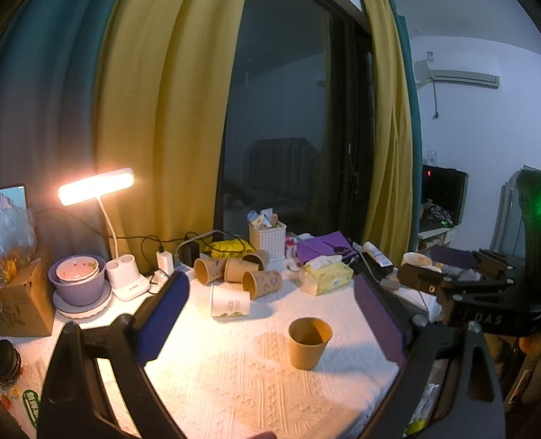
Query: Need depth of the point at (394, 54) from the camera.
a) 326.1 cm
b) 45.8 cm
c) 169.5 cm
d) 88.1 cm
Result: d) 88.1 cm
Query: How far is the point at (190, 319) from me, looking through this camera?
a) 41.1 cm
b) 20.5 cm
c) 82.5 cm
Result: a) 41.1 cm
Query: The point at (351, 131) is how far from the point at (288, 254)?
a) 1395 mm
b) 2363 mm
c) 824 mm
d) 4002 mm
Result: c) 824 mm
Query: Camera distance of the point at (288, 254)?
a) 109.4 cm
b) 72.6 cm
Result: b) 72.6 cm
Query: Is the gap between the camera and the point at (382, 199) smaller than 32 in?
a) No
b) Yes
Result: a) No
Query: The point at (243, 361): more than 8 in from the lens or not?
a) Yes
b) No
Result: a) Yes
